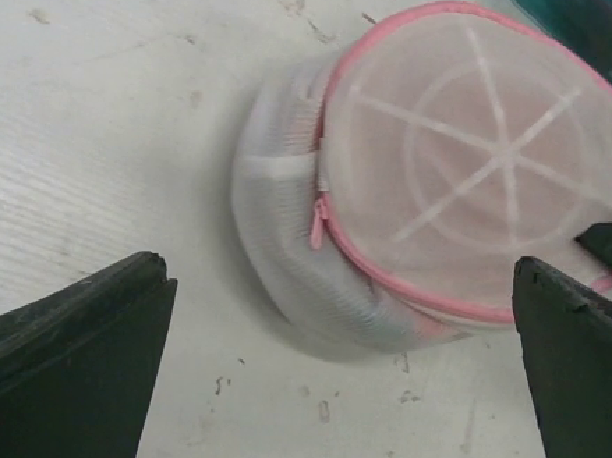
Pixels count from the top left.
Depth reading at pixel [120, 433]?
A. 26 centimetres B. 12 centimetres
B
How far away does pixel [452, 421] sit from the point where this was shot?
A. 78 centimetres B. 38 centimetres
B
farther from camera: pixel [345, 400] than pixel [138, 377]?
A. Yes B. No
A
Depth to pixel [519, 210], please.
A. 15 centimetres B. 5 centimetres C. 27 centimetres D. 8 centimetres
C
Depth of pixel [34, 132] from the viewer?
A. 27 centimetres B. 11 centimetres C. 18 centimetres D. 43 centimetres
A
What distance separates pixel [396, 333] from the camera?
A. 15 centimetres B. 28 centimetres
B
